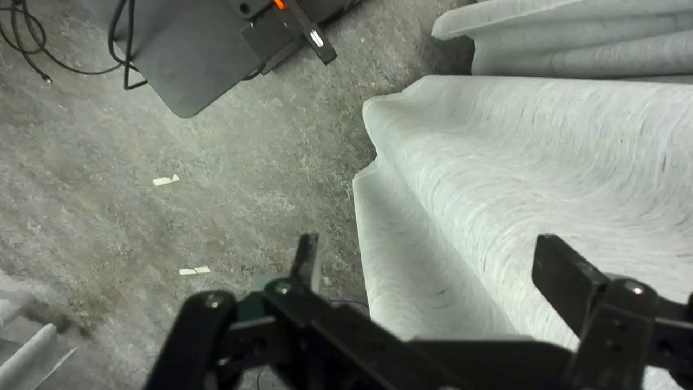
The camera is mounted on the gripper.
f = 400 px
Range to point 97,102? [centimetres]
154.3 centimetres
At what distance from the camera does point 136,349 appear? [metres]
1.906 metres
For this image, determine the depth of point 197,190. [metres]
1.635 metres
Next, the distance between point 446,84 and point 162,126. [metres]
1.120 metres
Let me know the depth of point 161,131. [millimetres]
1570 millimetres
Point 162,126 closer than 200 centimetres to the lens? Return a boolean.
true
